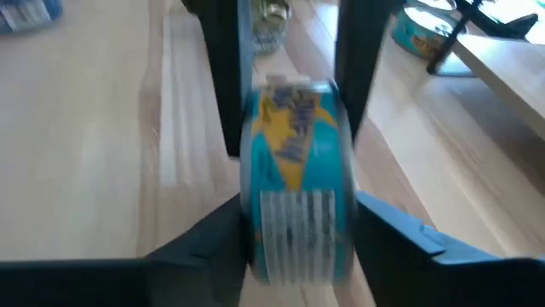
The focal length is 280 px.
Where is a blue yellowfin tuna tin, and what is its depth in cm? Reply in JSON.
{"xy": [295, 171], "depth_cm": 8.0}
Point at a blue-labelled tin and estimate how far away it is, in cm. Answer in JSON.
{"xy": [25, 14], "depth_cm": 21.1}
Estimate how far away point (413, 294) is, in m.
0.063
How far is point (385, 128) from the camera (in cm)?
24.2
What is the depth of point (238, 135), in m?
0.097
